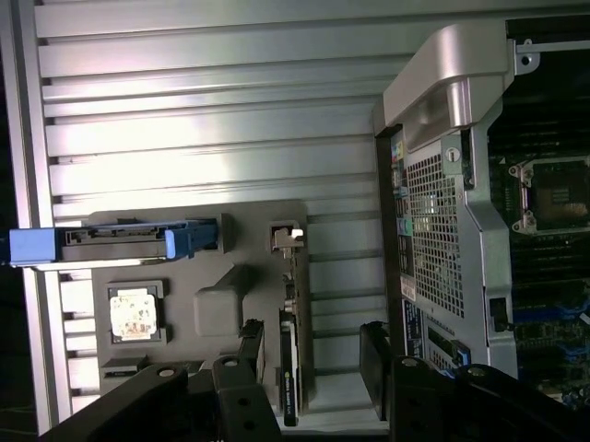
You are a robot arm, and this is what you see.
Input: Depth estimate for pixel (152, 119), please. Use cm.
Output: about 36.8 centimeters
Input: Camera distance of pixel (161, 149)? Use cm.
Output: about 37.0 centimeters
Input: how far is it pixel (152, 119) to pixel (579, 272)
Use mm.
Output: about 458 millimeters
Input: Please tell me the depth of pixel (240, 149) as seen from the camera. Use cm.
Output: about 37.0 centimeters
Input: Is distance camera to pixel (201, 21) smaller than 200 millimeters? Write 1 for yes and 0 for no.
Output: 0
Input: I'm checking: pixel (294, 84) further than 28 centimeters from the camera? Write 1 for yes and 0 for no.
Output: 1
